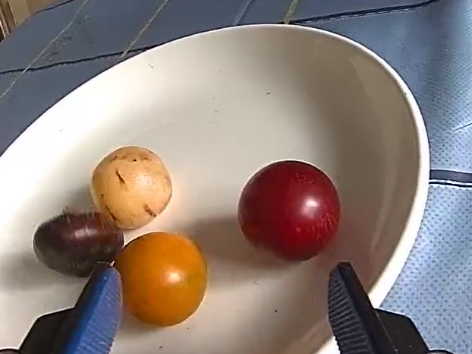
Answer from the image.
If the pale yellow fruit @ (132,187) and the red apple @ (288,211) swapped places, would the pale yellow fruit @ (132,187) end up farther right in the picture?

Yes

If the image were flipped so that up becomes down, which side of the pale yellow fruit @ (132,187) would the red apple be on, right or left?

Right

